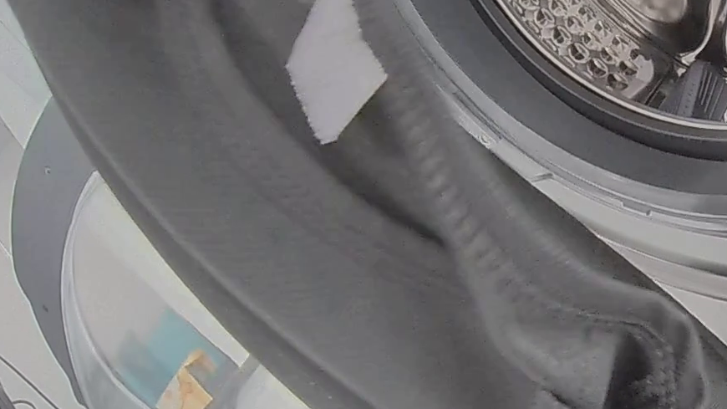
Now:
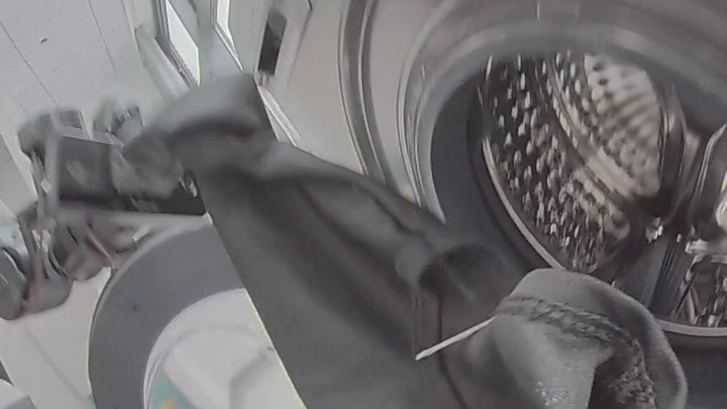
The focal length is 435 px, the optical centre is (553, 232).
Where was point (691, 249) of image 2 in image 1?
out of view
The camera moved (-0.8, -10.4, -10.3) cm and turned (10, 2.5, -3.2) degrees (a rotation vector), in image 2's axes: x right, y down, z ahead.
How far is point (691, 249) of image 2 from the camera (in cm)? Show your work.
Match in image 1: out of view, so can't triangulate
Estimated depth ≈ 58.7 cm
